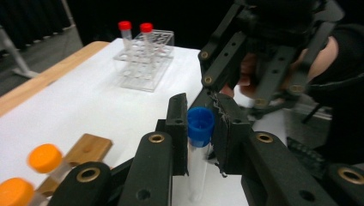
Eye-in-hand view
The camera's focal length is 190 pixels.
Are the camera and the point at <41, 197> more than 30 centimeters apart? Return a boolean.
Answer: False
